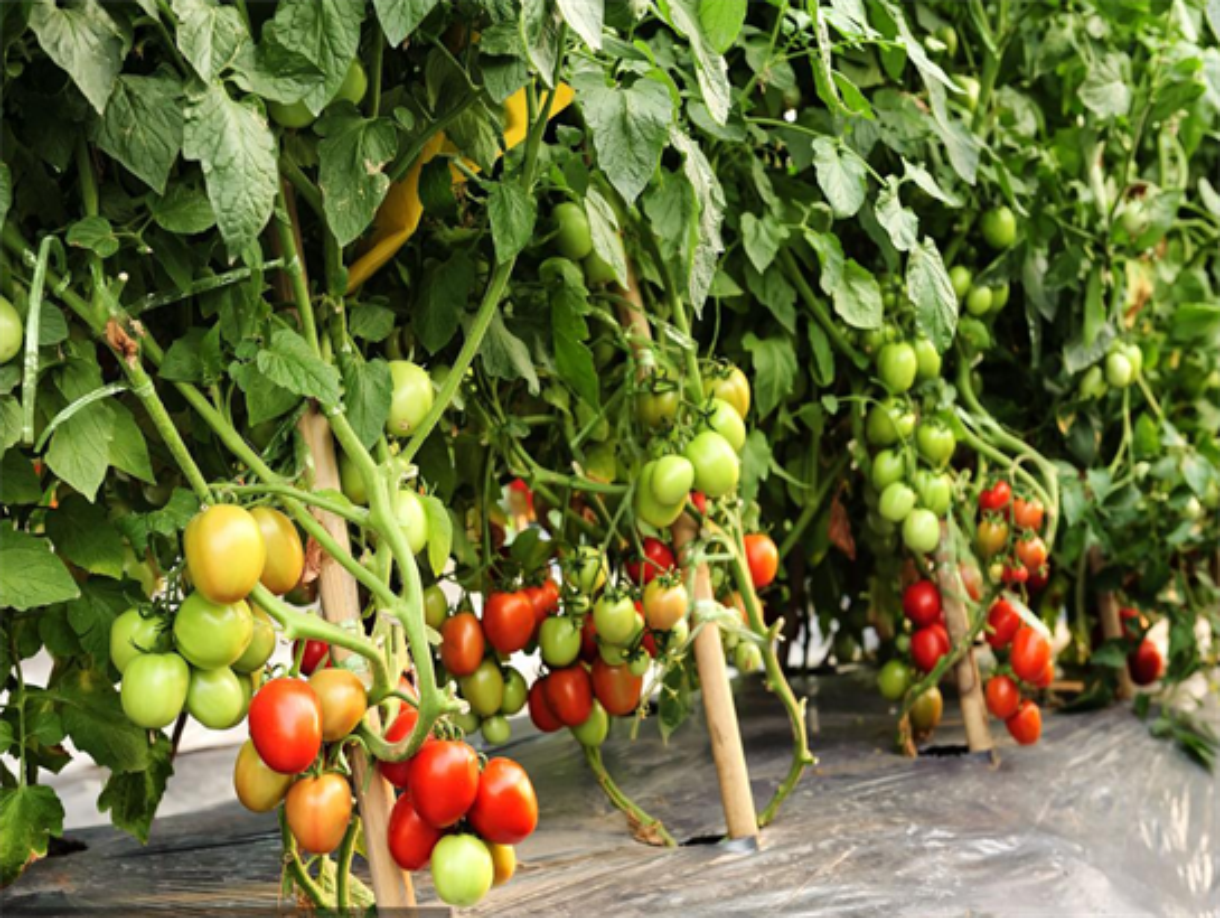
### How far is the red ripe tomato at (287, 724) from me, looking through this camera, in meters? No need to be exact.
The z-distance from the camera to the red ripe tomato at (287, 724) is 1.3 m.

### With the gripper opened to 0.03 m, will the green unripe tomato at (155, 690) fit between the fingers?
no

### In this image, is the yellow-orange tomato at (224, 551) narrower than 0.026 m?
no

